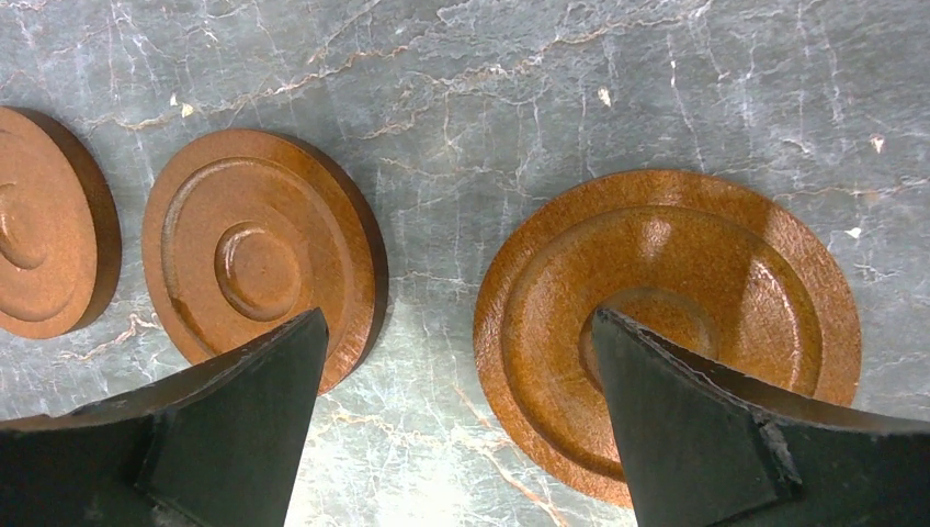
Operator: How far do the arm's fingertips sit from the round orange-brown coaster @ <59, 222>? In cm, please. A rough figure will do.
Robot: 20cm
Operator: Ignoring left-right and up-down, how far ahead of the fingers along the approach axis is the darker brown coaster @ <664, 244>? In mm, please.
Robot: 11mm
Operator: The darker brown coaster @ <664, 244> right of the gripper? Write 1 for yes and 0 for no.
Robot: 1
